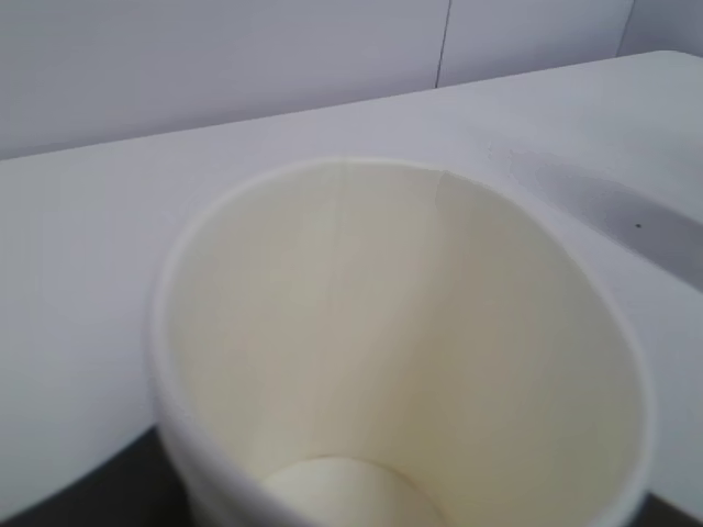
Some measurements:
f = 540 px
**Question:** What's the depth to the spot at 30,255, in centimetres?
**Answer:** 21.9 cm

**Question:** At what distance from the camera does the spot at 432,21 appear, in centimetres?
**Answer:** 42.9 cm

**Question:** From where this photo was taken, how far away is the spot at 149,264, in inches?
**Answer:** 8.7 in

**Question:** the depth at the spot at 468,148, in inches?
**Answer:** 13.8 in

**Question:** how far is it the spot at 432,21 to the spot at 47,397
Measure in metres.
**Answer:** 0.379 m

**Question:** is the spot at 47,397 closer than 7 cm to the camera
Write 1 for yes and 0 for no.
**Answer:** 0

